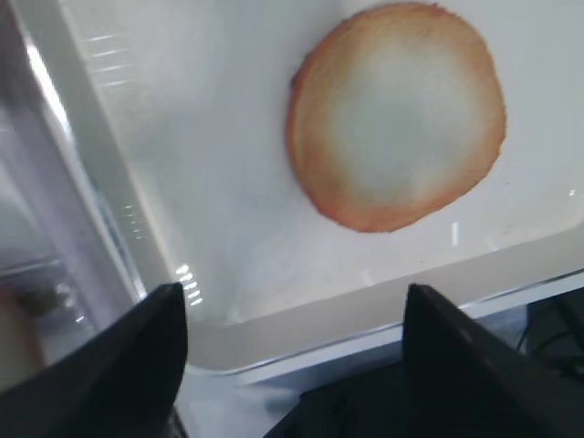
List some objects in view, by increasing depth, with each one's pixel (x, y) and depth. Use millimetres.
white plastic tray: [193, 95]; 181 mm
round beige sponge: [397, 113]; 202 mm

